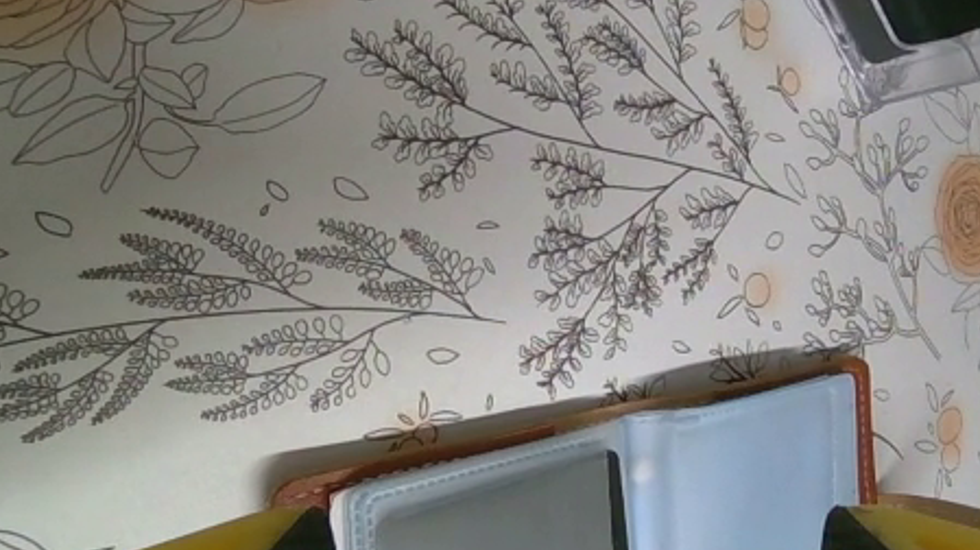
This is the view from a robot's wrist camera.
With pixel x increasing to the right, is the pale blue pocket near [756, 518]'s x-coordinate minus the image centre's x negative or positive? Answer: positive
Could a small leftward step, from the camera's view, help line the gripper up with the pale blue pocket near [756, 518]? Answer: no
